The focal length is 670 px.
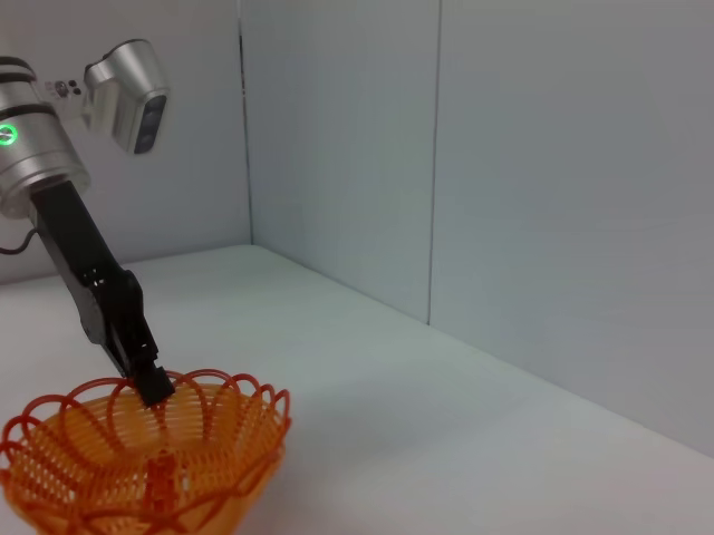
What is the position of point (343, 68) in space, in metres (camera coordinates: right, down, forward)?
(-0.022, -0.207, 0.699)

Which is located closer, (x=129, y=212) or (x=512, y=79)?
(x=512, y=79)

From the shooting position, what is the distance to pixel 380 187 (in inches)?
27.03

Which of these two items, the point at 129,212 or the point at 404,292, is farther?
the point at 129,212

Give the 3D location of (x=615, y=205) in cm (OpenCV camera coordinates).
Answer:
(17.3, -4.4, 47.0)

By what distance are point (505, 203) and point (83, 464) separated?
0.360 metres

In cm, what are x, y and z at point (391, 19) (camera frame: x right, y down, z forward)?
(2.4, -22.9, 62.3)

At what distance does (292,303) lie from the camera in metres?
0.730

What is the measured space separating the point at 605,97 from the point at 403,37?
0.222 meters

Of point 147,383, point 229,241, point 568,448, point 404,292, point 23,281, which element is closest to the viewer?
point 147,383

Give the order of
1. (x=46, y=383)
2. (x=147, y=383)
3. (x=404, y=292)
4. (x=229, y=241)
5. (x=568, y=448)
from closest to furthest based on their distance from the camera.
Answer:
(x=147, y=383) < (x=568, y=448) < (x=46, y=383) < (x=404, y=292) < (x=229, y=241)

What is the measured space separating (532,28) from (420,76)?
5.16 inches

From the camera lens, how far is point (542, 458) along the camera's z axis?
17.77 inches

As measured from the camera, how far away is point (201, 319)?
0.688 m

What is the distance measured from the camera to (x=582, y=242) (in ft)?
1.634

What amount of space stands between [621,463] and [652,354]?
0.078m

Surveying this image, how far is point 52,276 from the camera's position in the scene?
32.37 inches

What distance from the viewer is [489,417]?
50.1cm

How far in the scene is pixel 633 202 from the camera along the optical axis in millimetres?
458

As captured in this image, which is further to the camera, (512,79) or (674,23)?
(512,79)

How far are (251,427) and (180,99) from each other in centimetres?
55.5

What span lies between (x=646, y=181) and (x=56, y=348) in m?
0.516

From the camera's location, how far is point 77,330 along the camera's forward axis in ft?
2.178
